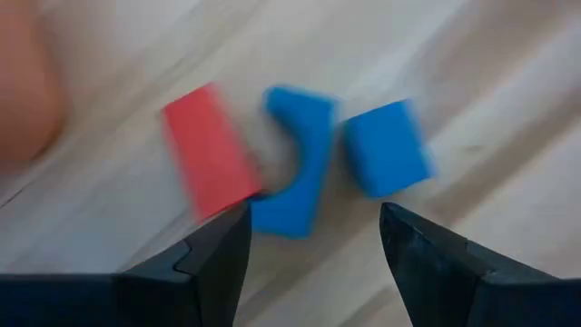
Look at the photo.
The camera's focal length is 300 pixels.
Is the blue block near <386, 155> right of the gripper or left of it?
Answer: Right
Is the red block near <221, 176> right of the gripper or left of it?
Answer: Left
